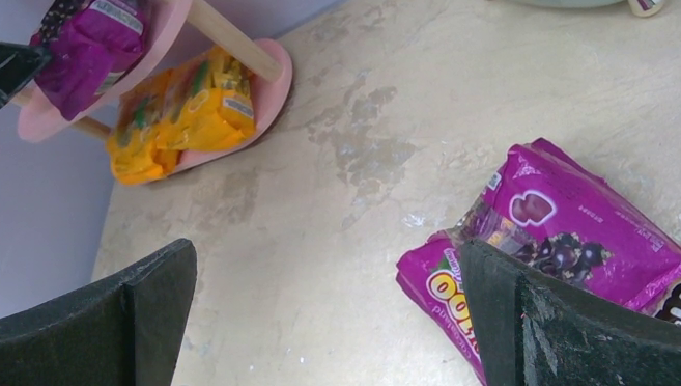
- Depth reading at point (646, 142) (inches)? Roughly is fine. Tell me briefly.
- The estimated depth of point (646, 142) from the camera is 14 in.
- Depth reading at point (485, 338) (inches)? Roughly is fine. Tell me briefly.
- Point (485, 338) is at a depth of 5 in.
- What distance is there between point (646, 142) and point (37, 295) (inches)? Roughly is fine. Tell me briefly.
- Point (646, 142) and point (37, 295) sit about 33 in from each other.
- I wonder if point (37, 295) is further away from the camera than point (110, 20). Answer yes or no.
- Yes
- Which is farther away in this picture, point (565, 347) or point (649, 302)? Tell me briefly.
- Of point (565, 347) and point (649, 302), the more remote from the camera is point (649, 302).
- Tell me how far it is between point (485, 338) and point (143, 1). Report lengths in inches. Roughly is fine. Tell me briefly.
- In the real scene, point (485, 338) and point (143, 1) are separated by 19 in, point to point.
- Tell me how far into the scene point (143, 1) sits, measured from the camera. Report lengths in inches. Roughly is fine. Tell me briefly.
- Along the camera's viewing axis, point (143, 1) is 18 in out.
